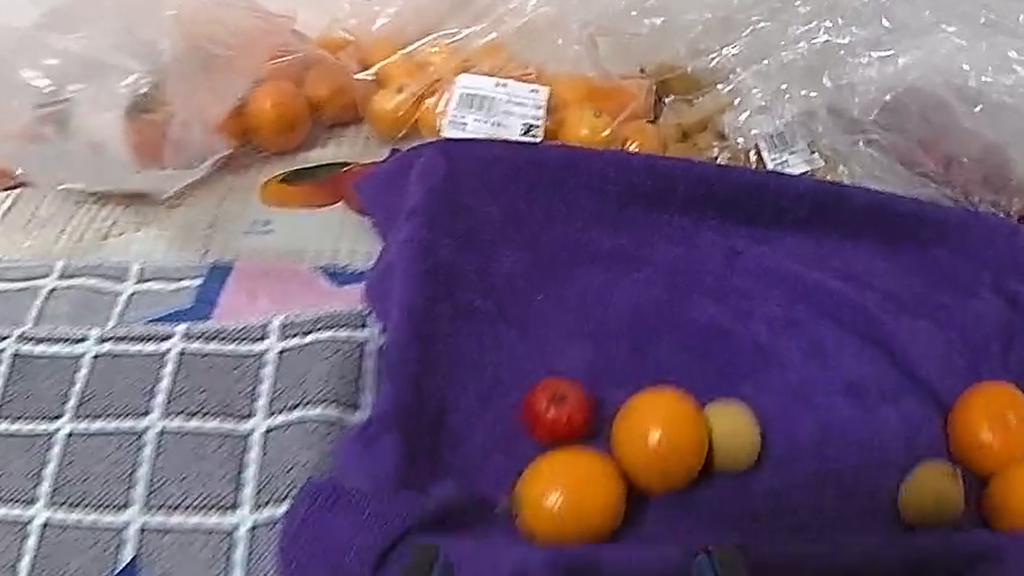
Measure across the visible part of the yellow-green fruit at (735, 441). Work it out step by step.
Real size ≈ 2.5 cm
Edge pixels: (729, 399), (740, 471)
Size in the image = √((740 − 729)² + (471 − 399)²) = 73 px
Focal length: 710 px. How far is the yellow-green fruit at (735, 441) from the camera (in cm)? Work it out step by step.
Distance = focal length × real size ÷ size in the image = 710 × 2.5 ÷ 73 = 24.3 cm
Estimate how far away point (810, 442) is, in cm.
26.6
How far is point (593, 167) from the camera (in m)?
0.320
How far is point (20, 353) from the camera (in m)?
0.237
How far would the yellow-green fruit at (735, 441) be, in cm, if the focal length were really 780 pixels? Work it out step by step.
Distance = focal length × real size ÷ size in the image = 780 × 2.5 ÷ 73 = 26.7 cm
